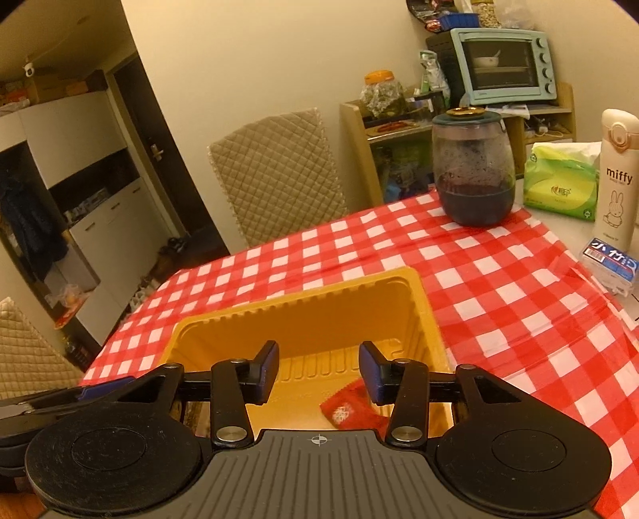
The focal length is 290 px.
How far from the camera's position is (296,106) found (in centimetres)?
109.4

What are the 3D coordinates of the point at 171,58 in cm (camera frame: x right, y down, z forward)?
(-64.5, -95.0, 92.5)

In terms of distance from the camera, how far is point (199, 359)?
1.044ft

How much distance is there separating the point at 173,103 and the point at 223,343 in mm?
1233

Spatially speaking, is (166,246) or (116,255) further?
(166,246)

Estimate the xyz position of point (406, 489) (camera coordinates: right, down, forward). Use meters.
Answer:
(0.015, 0.037, 0.041)

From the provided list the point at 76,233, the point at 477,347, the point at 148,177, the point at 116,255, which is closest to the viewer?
the point at 477,347

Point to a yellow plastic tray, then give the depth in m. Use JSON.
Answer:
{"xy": [423, 304], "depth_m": 0.229}

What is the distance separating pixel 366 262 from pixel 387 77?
89.1cm

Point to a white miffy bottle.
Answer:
[615,176]

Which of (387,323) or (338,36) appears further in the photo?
(338,36)

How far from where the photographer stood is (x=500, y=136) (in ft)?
1.033

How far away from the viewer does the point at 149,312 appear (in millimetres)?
505

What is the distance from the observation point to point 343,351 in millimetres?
302

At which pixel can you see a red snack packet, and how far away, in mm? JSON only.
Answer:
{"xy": [348, 411], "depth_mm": 217}

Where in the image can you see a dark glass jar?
(473,168)

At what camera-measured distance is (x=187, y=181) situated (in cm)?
280.0

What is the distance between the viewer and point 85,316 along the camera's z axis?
162.8 cm

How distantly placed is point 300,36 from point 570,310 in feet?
4.179

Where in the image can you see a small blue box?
(611, 266)

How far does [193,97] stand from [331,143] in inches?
25.47

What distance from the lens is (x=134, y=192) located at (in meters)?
2.449
